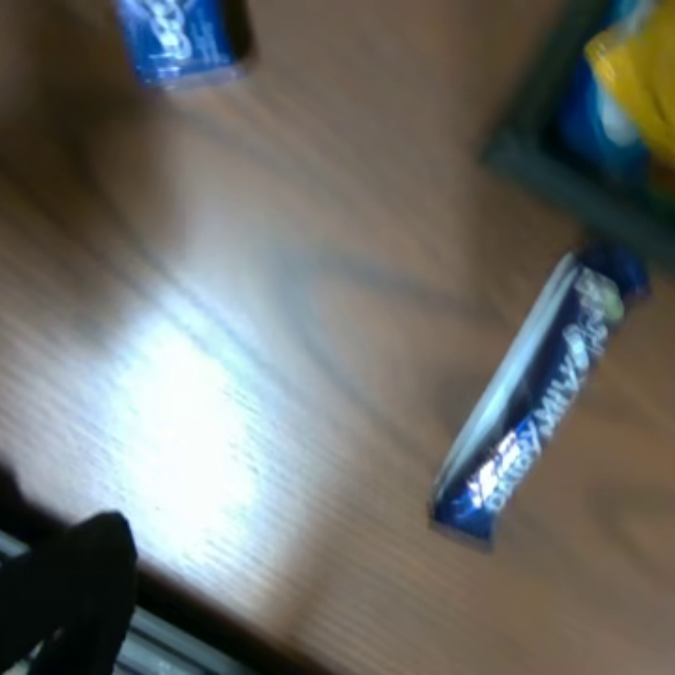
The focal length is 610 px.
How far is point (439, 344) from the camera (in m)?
0.28
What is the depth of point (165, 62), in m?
0.23
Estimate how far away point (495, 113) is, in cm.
26.4
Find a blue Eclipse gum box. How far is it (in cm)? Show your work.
Position in the image: (186, 55)
Opposite edges: (128, 44), (235, 44)
Apparent size = 235 - 128 = 107 px
Actual size ~ 4.0 cm
Depth = focal length * actual size / apparent size = 610 * 4.0 / 107 = 22.8 cm
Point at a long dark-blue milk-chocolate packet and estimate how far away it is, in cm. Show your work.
Position in the image: (595, 289)
Opposite edges: (499, 367), (566, 409)
Apparent size = sqrt((566 - 499)**2 + (409 - 367)**2) = 79 px
Actual size ~ 3.6 cm
Depth = focal length * actual size / apparent size = 610 * 3.6 / 79 = 27.8 cm
